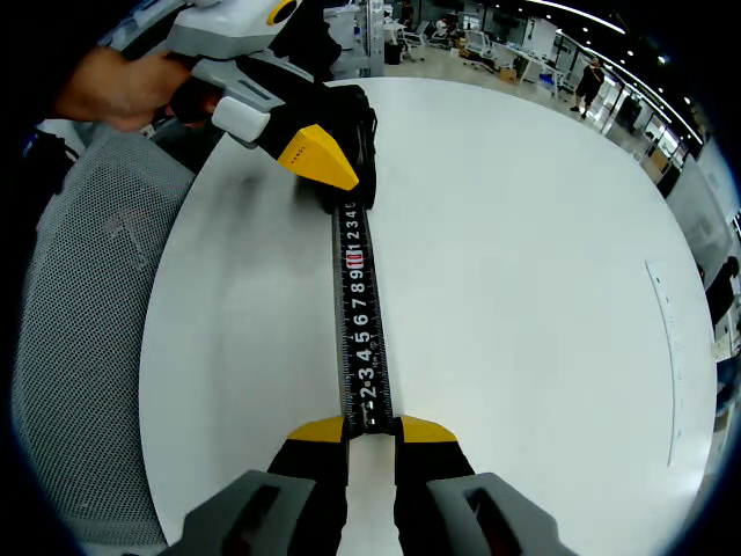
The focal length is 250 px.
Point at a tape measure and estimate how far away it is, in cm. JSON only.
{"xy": [364, 371], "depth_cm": 11.4}
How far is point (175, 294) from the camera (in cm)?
15.9
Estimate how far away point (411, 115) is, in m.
0.23
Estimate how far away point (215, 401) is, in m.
0.13
